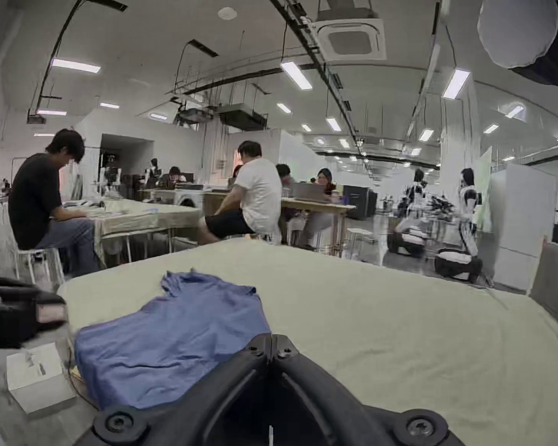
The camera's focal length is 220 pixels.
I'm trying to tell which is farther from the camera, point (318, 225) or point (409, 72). point (409, 72)
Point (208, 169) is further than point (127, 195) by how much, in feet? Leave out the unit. 6.6
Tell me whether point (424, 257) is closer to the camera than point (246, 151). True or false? false
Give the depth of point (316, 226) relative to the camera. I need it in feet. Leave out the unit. 8.6
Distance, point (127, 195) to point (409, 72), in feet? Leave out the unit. 30.2
